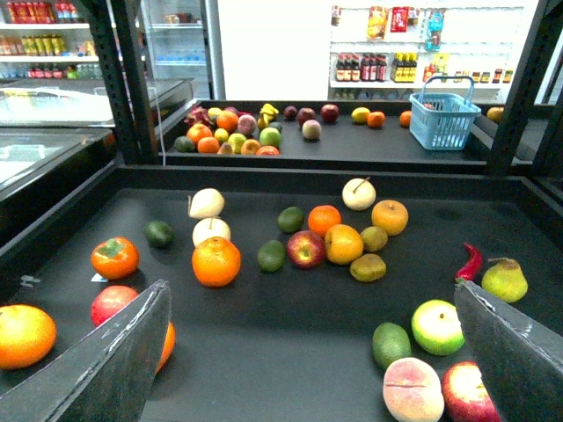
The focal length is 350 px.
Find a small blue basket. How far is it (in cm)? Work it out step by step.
Location: (441, 125)
Edges: (412, 112), (480, 112)
Size in the image = 480 − 412 = 68 px
True size ≈ 25.0 cm
Depth = focal length × true size / size in the image = 350 × 25.0 / 68 = 128.7 cm
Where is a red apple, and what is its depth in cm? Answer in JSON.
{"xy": [114, 298], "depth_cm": 59.0}
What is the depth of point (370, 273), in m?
0.69
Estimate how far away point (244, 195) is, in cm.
102.7
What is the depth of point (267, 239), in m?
0.84
